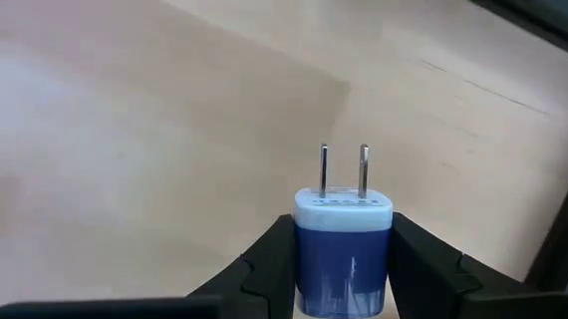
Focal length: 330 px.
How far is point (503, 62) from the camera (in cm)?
14.1
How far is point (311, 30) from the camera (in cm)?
13.3
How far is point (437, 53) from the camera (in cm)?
13.8
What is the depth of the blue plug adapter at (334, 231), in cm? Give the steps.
Physical size: about 2.7 cm
Edge pixels: (296, 231), (390, 231)
Apparent size = 390 - 296 = 94 px
Depth = focal length * physical size / apparent size = 330 * 2.7 / 94 = 9.5 cm
